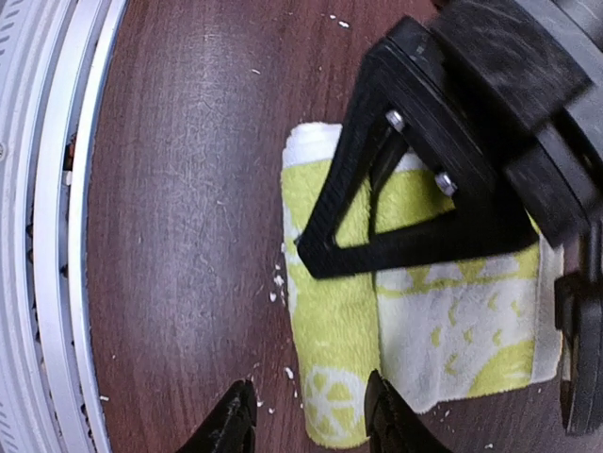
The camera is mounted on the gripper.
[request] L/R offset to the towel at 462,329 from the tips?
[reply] Right by 2.8 in.
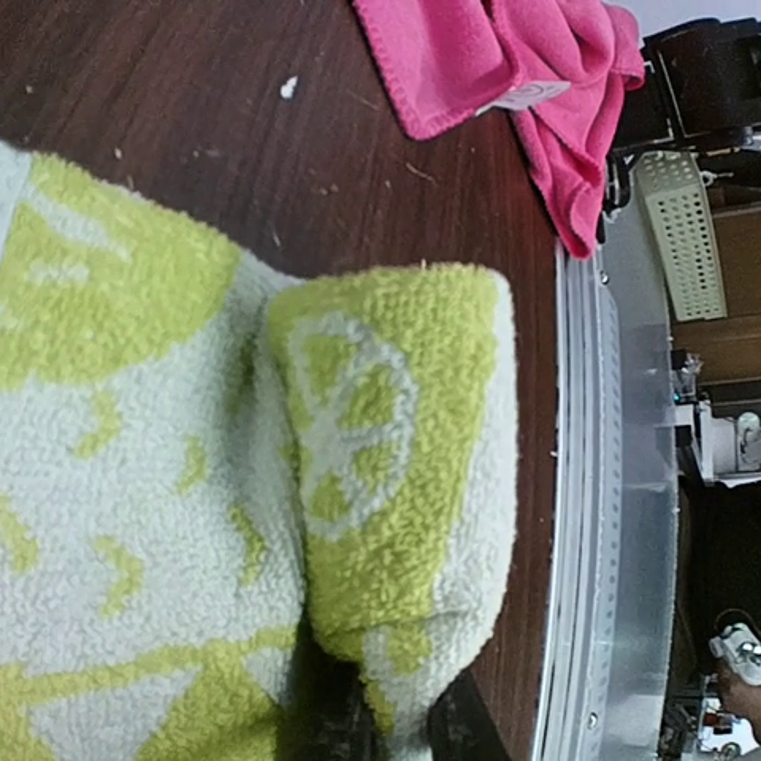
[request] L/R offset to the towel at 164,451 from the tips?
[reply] Left by 1.3 in.
